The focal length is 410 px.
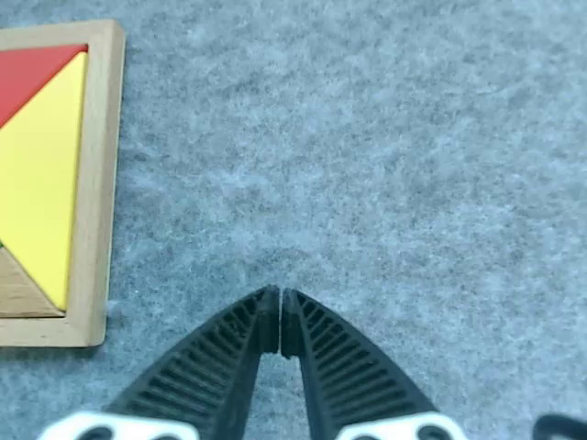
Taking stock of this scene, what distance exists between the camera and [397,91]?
148 millimetres

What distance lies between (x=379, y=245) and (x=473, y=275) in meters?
0.032

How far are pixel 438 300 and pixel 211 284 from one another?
2.99 inches

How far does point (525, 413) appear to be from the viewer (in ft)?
0.416

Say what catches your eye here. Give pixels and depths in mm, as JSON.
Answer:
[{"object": "square wooden tray", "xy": [102, 183], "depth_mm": 144}]

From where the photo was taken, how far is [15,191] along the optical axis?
14.4cm

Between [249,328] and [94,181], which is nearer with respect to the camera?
[249,328]

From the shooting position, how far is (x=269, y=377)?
0.440 feet

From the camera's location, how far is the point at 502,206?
0.138m

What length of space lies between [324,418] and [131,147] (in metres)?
0.120

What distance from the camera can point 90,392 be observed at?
0.456 feet

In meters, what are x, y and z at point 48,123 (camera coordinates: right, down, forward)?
(-0.091, -0.035, 0.147)

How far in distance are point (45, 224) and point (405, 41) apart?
14.2 centimetres

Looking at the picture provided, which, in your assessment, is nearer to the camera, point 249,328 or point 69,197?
point 249,328

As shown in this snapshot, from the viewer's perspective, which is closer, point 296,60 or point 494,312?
point 494,312

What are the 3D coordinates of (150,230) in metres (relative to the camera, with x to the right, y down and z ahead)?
(-0.055, 0.004, 0.147)

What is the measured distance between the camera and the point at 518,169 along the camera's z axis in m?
0.139

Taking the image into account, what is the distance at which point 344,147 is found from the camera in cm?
14.6
